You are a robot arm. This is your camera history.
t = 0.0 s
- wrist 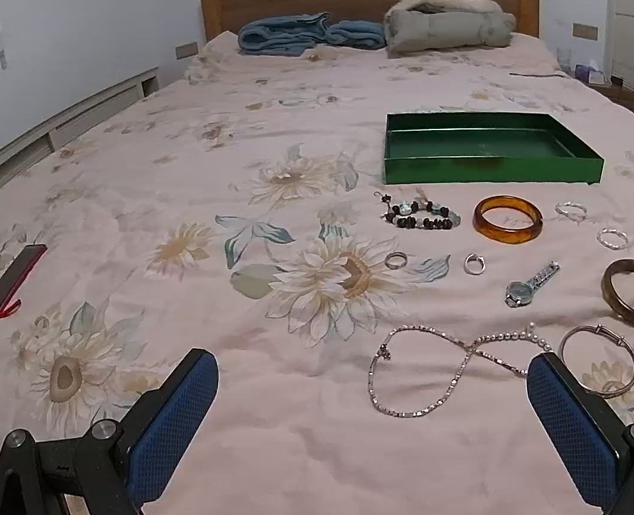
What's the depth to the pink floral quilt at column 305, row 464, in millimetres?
About 198 mm.
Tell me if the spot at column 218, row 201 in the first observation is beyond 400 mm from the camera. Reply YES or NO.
YES.
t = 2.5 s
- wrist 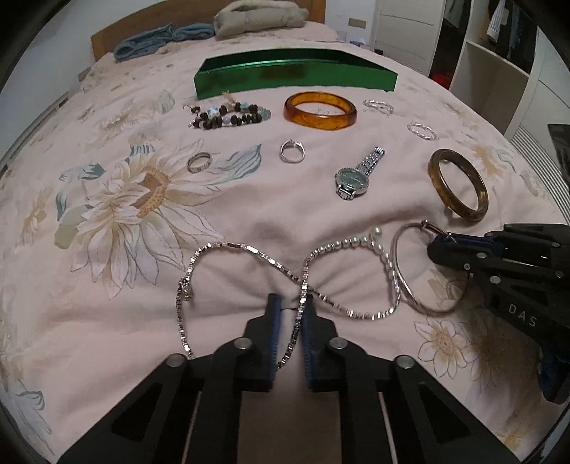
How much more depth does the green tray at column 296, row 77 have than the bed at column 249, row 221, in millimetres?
About 111 mm.
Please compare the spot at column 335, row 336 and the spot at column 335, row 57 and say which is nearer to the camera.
The spot at column 335, row 336.
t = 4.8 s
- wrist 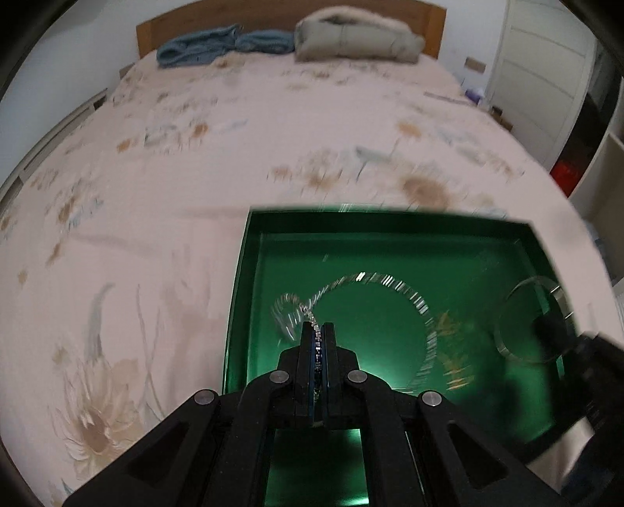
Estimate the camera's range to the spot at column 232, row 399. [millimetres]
About 71 mm.
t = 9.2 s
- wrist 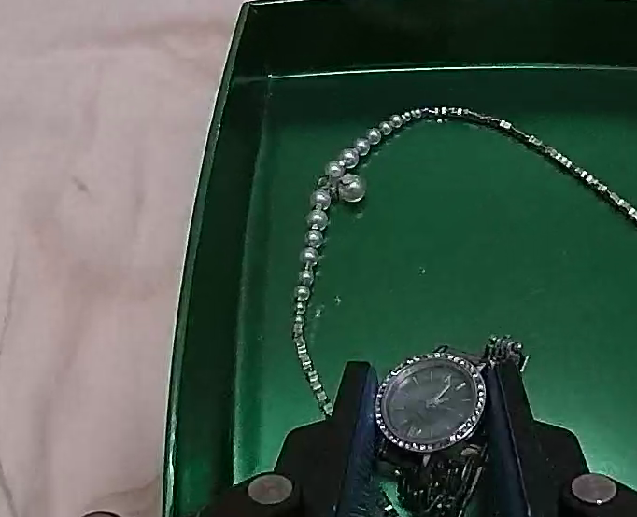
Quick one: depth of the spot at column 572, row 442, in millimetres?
About 87 mm.
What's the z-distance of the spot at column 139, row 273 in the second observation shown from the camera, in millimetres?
About 100 mm.
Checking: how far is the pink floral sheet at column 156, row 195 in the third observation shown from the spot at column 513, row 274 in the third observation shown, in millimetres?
About 414 mm.
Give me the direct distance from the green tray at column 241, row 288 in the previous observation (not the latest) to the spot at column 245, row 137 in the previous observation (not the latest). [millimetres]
About 262 mm.
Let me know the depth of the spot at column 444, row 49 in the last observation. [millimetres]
About 185 mm.
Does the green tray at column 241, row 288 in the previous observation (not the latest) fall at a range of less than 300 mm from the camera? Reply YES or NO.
YES.
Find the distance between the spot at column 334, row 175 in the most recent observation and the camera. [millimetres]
About 169 mm.
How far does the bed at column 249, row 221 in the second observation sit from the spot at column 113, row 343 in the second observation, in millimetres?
About 105 mm.
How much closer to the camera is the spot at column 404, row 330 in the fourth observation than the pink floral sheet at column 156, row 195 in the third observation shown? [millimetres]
88 mm.
